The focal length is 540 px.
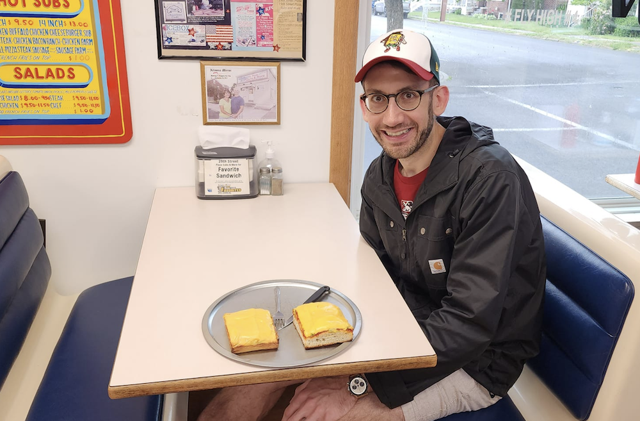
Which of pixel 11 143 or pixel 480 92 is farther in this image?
pixel 480 92

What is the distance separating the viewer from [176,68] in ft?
6.12

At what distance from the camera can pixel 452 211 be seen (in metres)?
1.35

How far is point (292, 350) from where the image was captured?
1083 millimetres

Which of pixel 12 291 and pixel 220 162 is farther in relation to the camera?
pixel 220 162

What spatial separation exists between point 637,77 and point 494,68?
0.71m

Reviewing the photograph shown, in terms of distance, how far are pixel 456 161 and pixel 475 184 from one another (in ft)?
0.30

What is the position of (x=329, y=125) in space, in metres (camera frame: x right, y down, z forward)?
(0.03, -0.32, 2.04)

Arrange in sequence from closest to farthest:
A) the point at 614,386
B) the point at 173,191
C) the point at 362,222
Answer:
the point at 614,386, the point at 362,222, the point at 173,191

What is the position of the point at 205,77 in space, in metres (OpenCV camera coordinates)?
(-0.40, -0.46, 1.88)

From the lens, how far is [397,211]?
146cm

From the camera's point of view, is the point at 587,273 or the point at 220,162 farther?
the point at 220,162

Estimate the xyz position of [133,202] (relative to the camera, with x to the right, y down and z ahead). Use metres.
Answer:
(-0.69, -0.03, 2.00)

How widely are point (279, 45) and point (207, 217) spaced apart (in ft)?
2.15

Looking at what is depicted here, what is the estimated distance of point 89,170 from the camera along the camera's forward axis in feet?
6.34

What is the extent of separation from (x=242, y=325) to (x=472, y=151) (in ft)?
2.30

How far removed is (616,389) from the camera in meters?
1.23

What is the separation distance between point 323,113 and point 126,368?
126 cm

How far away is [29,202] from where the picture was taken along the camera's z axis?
6.27 feet

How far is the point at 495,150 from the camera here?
1.34 m

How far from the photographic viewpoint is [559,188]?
5.31ft

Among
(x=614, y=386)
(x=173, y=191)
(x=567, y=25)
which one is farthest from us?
(x=567, y=25)

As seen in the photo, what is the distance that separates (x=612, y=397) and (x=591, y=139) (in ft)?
5.47
